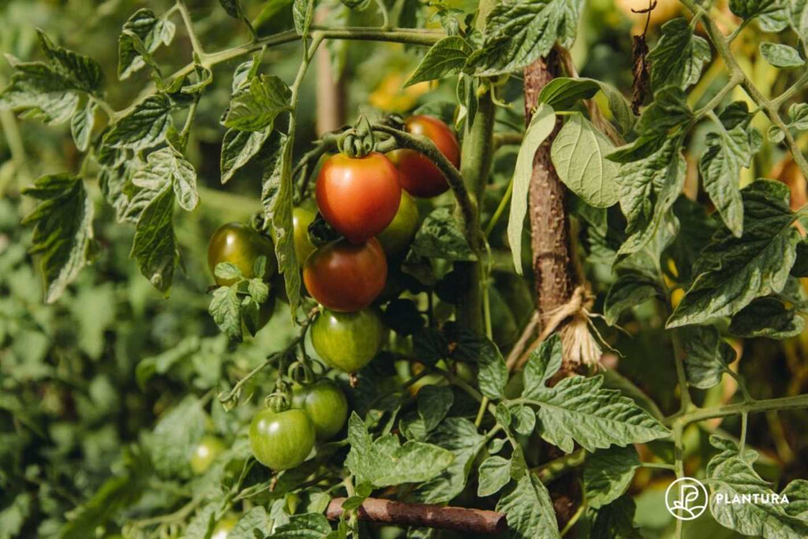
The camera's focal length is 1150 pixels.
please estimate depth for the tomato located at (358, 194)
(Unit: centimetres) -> 65.2cm
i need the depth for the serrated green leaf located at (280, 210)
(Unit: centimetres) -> 62.5cm
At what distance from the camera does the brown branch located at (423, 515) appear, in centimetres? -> 67.5cm
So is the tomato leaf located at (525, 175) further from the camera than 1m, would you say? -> No
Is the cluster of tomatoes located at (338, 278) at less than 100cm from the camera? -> Yes
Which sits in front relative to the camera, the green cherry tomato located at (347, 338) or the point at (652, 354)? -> The green cherry tomato located at (347, 338)
